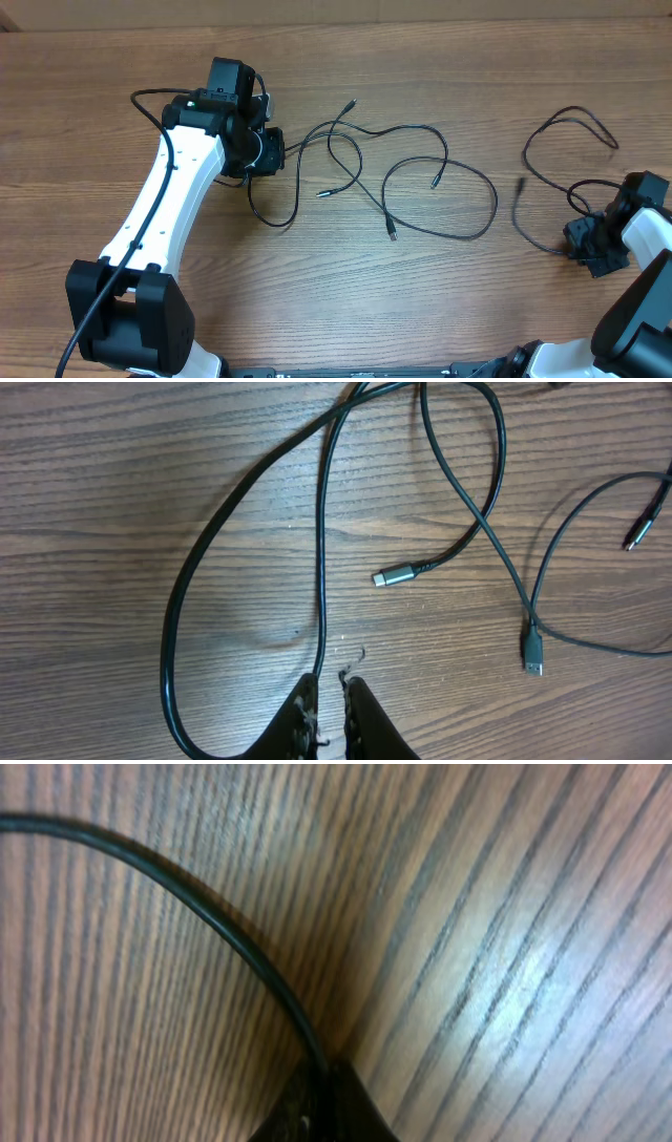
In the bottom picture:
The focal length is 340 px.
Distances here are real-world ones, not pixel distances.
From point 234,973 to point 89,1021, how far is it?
45 millimetres

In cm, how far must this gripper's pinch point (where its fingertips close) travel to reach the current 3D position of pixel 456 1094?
3.6

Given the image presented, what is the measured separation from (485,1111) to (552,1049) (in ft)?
0.09

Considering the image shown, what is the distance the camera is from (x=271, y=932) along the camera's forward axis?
83mm

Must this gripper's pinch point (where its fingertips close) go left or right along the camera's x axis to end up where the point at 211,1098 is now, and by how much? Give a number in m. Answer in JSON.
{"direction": "left", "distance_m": 0.036}

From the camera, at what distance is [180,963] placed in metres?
0.09

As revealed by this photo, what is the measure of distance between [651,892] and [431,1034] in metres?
0.06

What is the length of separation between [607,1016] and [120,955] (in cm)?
12.7

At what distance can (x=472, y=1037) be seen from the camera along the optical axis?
9.1cm

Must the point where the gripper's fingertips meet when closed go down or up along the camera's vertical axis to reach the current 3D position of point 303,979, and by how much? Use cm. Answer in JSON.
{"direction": "up", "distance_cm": 2.8}

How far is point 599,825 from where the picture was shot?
74 millimetres

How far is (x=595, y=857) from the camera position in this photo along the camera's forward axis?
0.08 m

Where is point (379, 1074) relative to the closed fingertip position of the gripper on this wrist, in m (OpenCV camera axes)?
(0.013, 0.000, 0.001)

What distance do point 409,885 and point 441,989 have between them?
0.03 m

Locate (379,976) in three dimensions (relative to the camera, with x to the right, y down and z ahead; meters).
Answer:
(0.012, 0.006, 0.086)

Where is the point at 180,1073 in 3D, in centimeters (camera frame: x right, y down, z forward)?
(-4.4, 3.5, 9.7)

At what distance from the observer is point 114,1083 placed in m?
0.10

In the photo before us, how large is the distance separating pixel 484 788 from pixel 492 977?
0.145 feet

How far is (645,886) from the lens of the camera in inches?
3.06

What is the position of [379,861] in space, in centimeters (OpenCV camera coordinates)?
(1.1, -2.1, 7.8)

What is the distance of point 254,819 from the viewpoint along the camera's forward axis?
7.6cm

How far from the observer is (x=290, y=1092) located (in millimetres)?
73
